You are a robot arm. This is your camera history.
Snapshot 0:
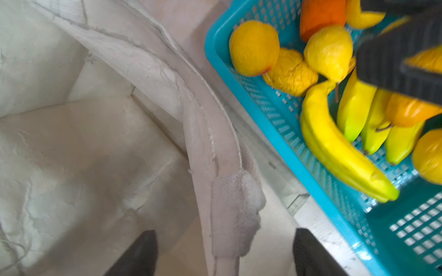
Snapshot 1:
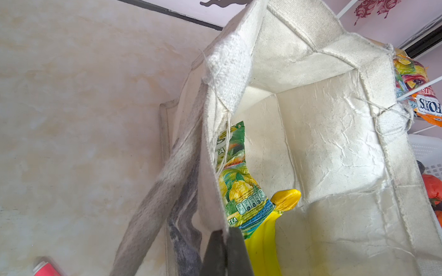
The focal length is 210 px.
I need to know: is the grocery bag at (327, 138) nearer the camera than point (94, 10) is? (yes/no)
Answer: yes
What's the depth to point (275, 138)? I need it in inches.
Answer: 13.3 inches, roughly.
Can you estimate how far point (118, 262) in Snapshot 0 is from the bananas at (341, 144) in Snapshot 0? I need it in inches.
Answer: ~9.9 inches
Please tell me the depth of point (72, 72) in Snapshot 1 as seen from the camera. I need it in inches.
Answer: It's roughly 14.1 inches from the lens.
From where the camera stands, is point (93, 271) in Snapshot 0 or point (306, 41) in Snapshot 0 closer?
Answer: Pretty sure it's point (93, 271) in Snapshot 0.
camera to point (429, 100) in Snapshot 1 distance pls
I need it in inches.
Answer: About 17.0 inches.
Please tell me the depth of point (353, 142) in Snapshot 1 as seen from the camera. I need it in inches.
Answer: About 9.9 inches from the camera.
